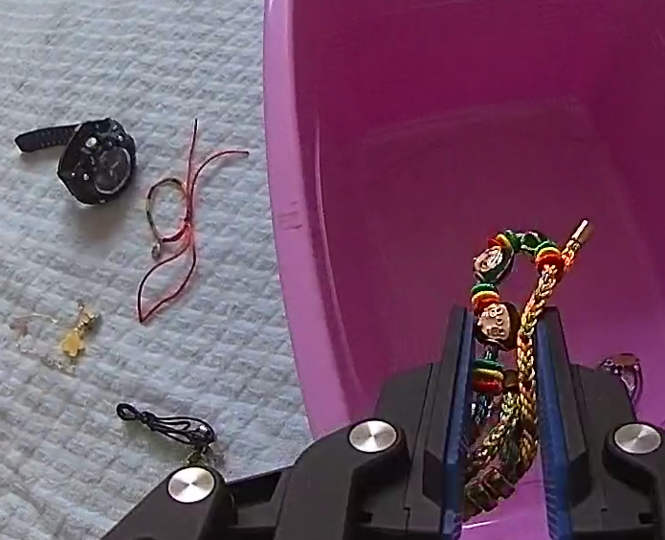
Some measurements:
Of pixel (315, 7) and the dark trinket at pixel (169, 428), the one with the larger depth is the dark trinket at pixel (169, 428).
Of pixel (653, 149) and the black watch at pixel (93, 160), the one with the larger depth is the black watch at pixel (93, 160).
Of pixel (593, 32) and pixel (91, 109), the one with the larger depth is pixel (91, 109).
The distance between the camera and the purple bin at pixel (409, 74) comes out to 15.1 inches.
